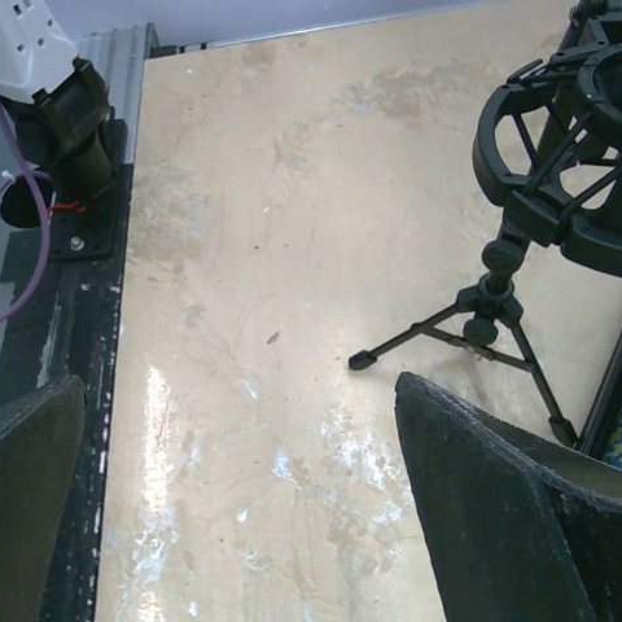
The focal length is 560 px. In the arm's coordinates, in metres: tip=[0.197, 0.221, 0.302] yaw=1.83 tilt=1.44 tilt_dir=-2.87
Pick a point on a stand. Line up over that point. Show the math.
Stand: pixel (487, 301)
Where the gripper would land: (299, 601)
Gap right in the picture ≈ 0.142 m
Gap up in the picture ≈ 0.160 m
Picture right, in the arm's axes = (cos(yaw), sin(yaw)) = (cos(1.83), sin(1.83)) = (-0.256, 0.967)
Picture up, in the arm's axes = (-sin(yaw), cos(yaw)) = (-0.967, -0.256)
Move = gap right * picture right + gap up * picture up = 0.142 * (-0.256, 0.967) + 0.160 * (-0.967, -0.256) = (-0.191, 0.096) m
Goal = tip + move = (0.197, 0.221) + (-0.191, 0.096) = (0.006, 0.317) m
Length of the move = sqrt((-0.191)^2 + 0.096^2) = 0.214 m
Lined up already (within 0.02 m)? 0.214 >= 0.02, so no
